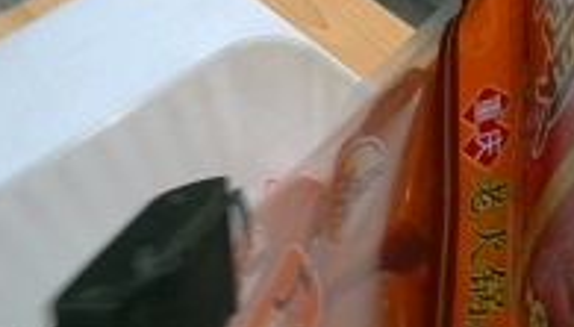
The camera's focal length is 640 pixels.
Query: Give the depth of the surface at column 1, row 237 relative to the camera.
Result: approx. 234 millimetres
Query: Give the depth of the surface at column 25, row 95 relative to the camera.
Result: approx. 372 millimetres
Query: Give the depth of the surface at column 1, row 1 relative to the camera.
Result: approx. 1286 millimetres
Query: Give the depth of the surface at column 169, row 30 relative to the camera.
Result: approx. 393 millimetres
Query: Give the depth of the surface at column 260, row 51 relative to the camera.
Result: approx. 257 millimetres
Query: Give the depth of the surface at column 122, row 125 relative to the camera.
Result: approx. 241 millimetres
